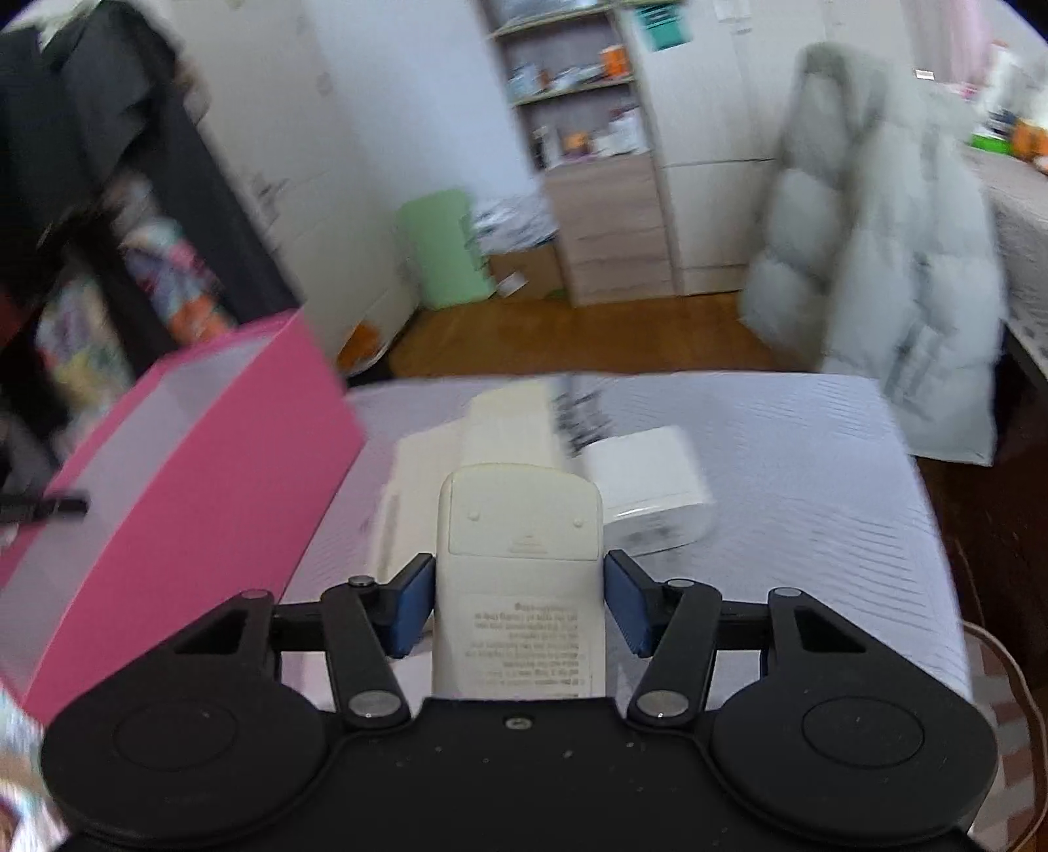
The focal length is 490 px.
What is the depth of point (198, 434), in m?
0.201
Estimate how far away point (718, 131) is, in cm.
134.4
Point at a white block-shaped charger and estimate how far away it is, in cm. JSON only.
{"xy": [646, 489], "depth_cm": 20.5}
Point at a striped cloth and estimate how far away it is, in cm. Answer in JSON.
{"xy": [819, 459], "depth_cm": 22.0}
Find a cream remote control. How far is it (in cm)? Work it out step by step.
Pixel: (521, 558)
Endpoints: (436, 581), (602, 581)
Size in the image = 602 − 436 = 166 px
Physical size ≈ 4.4 cm
Distance = focal length × physical size / size in the image = 490 × 4.4 / 166 = 13.0 cm
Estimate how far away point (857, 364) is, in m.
0.530
